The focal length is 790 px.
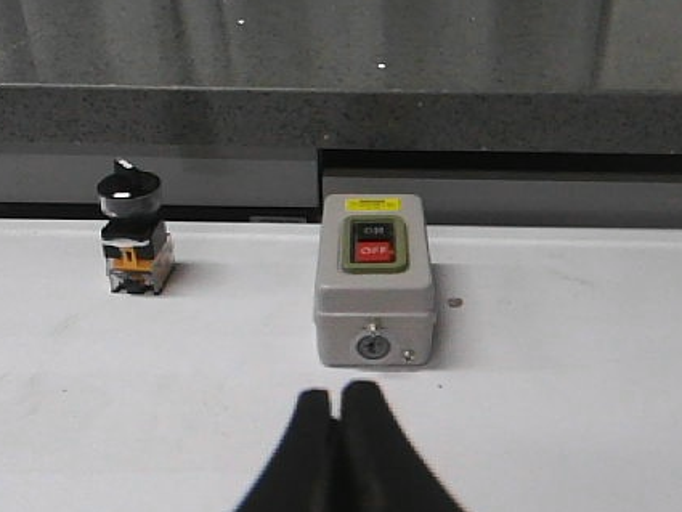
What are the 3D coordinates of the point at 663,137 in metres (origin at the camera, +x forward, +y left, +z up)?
(0.476, -0.193, 0.071)

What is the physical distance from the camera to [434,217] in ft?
1.739

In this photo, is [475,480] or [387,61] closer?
[475,480]

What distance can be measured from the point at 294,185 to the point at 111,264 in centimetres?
13.7

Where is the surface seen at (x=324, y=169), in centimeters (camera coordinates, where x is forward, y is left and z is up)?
(51.9, 1.1, 5.7)

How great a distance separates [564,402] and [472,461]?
0.061 m

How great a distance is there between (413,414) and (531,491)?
0.210 feet

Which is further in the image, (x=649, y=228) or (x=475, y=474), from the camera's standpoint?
(x=649, y=228)

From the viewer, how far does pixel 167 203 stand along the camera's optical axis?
0.538 metres

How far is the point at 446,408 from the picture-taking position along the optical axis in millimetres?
373

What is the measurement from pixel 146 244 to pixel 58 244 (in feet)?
0.334

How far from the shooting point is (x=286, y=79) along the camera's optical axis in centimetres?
49.8

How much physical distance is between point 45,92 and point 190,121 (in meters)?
0.091

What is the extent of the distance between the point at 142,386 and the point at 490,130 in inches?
9.93

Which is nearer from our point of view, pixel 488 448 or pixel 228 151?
pixel 488 448

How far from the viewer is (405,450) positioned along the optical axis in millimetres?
93

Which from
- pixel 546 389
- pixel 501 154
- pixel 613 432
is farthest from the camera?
pixel 501 154

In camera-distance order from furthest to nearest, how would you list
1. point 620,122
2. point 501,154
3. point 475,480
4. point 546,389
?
point 501,154
point 620,122
point 546,389
point 475,480

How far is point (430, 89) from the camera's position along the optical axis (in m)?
0.477

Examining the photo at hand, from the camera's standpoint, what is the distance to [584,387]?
1.264ft

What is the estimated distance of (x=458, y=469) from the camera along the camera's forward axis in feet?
1.115

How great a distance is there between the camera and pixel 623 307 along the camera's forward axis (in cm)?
44.4

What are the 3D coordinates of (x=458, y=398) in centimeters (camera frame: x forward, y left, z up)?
(37.9, -5.6, -6.8)
